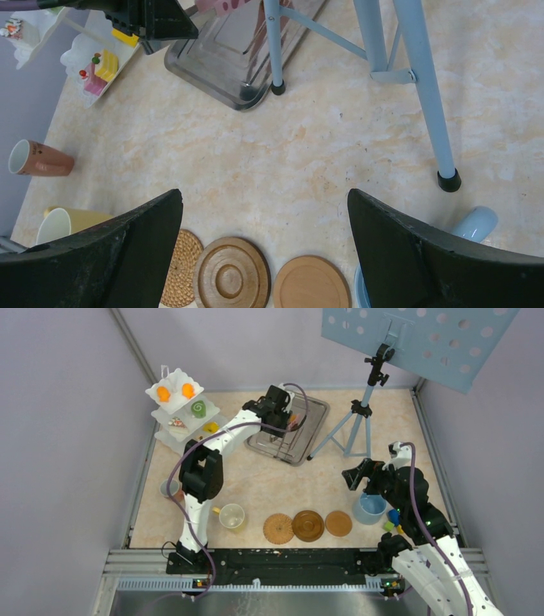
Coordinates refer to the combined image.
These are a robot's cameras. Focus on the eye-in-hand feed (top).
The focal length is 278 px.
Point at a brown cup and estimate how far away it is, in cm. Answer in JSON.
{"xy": [39, 161], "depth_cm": 52.8}
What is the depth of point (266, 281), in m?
0.333
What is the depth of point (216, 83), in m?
0.466
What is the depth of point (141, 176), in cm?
49.3
